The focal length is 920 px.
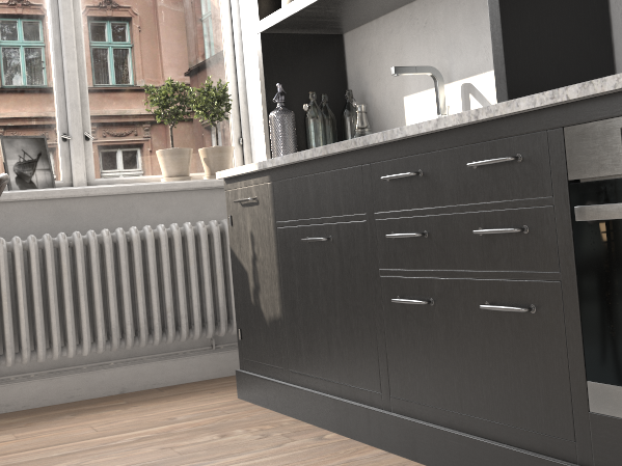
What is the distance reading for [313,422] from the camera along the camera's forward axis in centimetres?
324

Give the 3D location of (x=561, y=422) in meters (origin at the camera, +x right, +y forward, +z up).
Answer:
(0.57, 2.09, -0.43)

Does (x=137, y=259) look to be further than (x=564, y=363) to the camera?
Yes

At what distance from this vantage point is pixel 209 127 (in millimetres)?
4737

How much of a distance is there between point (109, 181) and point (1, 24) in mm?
880

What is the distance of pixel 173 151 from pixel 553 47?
7.50 feet

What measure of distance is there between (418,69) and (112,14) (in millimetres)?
1901

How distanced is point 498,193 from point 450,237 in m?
0.24

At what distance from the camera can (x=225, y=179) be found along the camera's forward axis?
3836 mm

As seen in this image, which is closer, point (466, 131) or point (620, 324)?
point (620, 324)

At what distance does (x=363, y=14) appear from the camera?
12.1ft

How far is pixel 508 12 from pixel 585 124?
0.65 meters

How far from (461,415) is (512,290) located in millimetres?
427

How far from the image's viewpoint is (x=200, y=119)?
15.0ft

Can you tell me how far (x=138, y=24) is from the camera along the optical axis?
4.59 meters

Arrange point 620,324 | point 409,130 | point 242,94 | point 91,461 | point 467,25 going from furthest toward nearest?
point 242,94 > point 467,25 > point 91,461 > point 409,130 > point 620,324

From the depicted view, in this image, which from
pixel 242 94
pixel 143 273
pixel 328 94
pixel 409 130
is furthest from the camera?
pixel 242 94

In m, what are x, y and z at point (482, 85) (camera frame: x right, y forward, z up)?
(0.60, 3.22, 0.52)

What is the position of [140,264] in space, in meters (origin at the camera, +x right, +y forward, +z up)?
(-0.76, 4.13, -0.14)

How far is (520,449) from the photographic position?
2225 millimetres

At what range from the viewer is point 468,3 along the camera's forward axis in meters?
3.25

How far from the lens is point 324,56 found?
403 centimetres

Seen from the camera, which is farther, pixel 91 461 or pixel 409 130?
pixel 91 461
